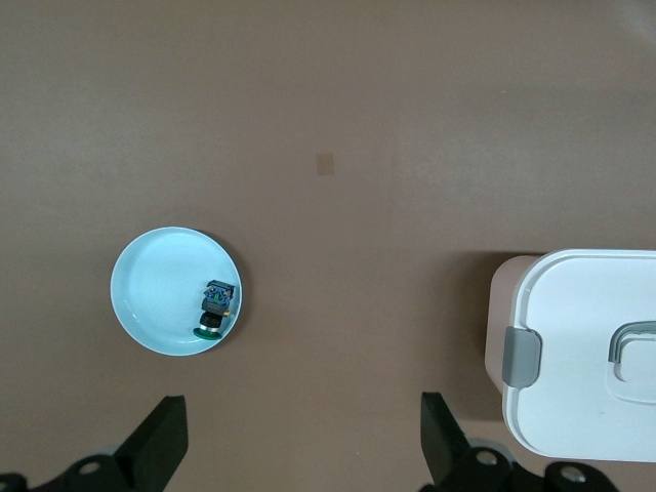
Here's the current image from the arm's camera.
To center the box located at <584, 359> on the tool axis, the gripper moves 0.284 meters to the right and 0.078 meters down.
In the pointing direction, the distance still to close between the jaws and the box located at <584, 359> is 0.256 meters.
